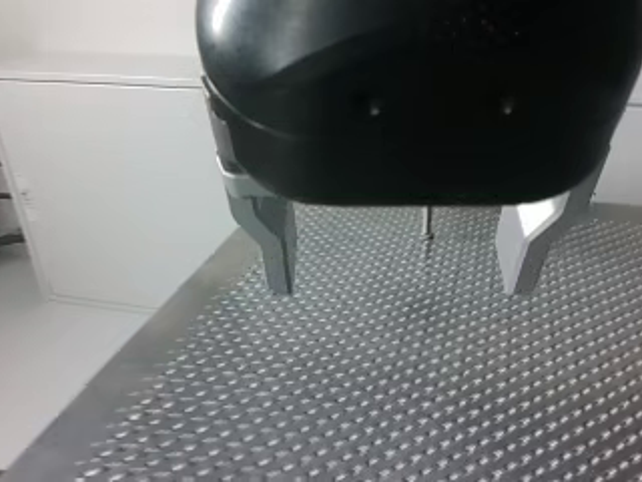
> I'd like the distance from the camera to the tabletop located at (522, 400).
about 19.7 inches
> Does the spot at pixel (458, 456) appear closer to the camera than the spot at pixel (548, 344) in this picture?
yes
> What is the distance between the tabletop located at (522, 400) and the spot at pixel (596, 396), measured point to point?
about 2.5 inches
